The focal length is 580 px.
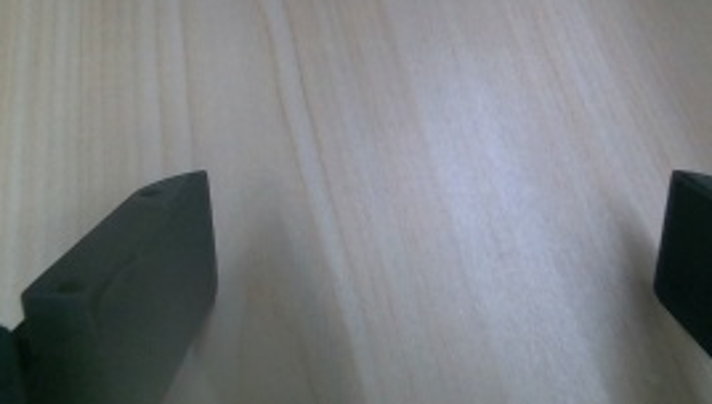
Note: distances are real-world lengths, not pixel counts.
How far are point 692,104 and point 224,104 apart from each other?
0.320 feet

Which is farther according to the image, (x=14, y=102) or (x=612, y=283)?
(x=14, y=102)

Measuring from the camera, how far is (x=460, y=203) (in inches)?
4.31

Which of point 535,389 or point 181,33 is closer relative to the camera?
point 535,389

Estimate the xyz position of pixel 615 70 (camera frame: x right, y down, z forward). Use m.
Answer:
(0.056, -0.028, 0.120)

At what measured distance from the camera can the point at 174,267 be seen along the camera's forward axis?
7.7 cm

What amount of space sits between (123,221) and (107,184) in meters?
0.04

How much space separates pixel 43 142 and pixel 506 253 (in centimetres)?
9.5

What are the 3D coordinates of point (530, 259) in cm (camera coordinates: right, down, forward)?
(3.2, 1.0, 10.5)

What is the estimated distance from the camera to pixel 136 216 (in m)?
0.08

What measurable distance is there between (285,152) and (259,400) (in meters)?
0.05

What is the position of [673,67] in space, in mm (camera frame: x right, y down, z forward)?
(69, -29, 119)

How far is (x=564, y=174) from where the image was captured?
111 mm

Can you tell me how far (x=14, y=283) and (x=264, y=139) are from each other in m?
0.05

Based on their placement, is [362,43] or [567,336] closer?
[567,336]

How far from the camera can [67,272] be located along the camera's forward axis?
0.207ft

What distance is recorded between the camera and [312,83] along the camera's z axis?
0.12 meters

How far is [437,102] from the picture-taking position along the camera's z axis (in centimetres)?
11.9

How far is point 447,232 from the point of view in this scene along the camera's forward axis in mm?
107

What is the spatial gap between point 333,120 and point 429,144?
0.066ft

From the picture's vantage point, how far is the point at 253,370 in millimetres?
100
